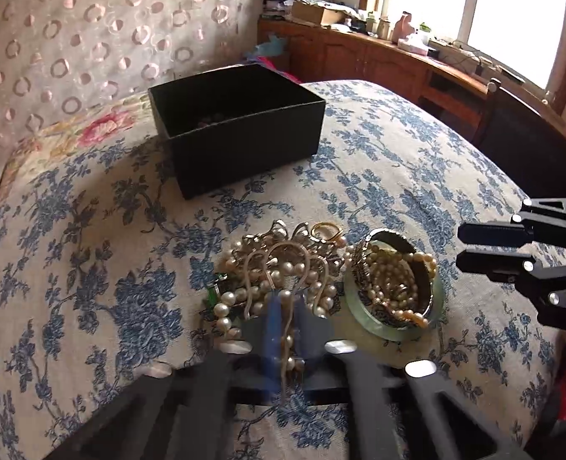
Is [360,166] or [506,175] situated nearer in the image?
[360,166]

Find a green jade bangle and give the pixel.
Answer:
(399,331)

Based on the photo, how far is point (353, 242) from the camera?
0.175 metres

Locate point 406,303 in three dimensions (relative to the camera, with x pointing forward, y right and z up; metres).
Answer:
(0.145, 0.078, -0.046)

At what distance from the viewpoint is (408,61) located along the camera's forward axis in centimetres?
99.1

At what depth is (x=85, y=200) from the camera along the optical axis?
18.7 centimetres

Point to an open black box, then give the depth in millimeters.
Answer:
(237, 127), 167 millimeters

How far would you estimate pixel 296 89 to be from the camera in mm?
213

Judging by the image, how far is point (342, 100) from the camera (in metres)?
0.329

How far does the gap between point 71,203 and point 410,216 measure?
30.6cm

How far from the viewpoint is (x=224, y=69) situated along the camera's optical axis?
9.28 inches

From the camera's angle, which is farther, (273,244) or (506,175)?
(506,175)

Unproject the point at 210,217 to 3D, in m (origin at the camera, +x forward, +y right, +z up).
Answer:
(0.181, -0.052, 0.009)

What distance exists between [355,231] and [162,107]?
22.2 centimetres

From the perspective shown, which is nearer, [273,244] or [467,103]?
[273,244]

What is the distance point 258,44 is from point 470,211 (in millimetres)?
2291

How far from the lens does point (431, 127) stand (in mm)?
311

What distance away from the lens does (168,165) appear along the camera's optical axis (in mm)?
218

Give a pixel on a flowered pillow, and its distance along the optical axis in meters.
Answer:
(90, 127), 0.836 meters

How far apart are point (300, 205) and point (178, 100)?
0.569 ft

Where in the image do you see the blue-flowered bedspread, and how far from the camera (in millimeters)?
(78, 282), 139 millimeters
